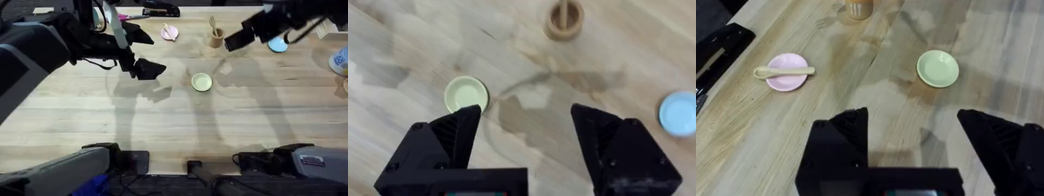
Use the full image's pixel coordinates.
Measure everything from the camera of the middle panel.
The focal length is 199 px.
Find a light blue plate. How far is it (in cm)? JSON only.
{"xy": [678, 112], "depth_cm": 35.8}
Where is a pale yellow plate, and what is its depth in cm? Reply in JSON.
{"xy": [466, 94], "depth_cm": 36.9}
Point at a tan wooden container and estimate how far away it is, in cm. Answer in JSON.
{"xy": [564, 22], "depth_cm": 30.9}
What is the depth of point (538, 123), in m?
0.372
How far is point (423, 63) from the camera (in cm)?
37.2
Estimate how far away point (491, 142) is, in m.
0.379
